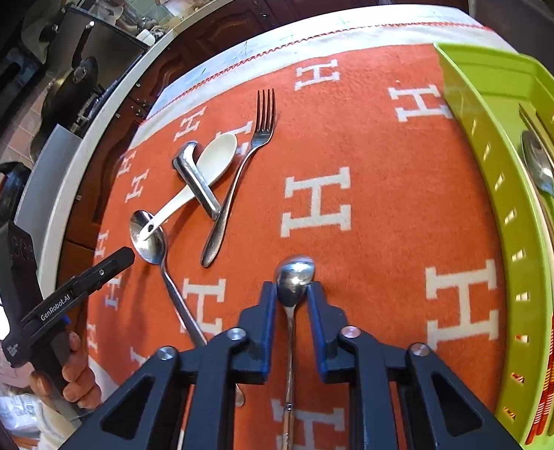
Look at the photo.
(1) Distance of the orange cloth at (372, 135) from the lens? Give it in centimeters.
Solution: Estimated at 14.3 centimeters.
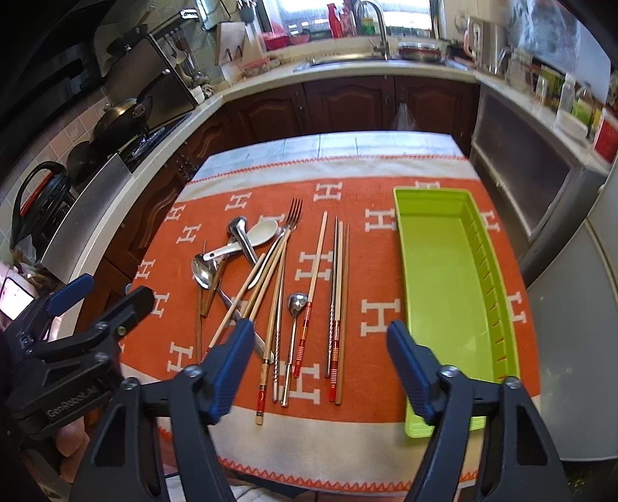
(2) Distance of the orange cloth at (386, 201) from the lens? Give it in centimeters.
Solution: Estimated at 35.6 centimeters.
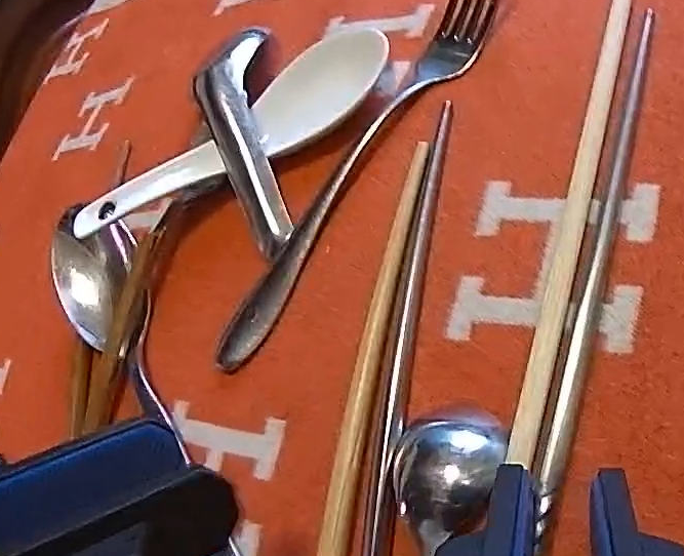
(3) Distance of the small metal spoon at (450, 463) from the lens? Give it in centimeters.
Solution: Estimated at 13.3 centimeters.
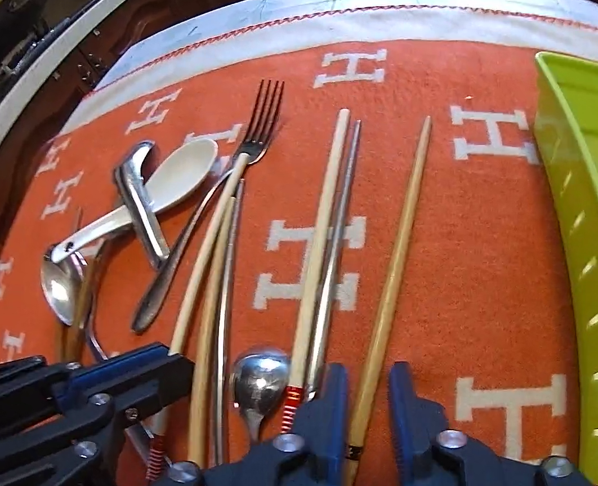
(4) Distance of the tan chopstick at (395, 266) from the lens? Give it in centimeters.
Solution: Estimated at 13.5 centimeters.
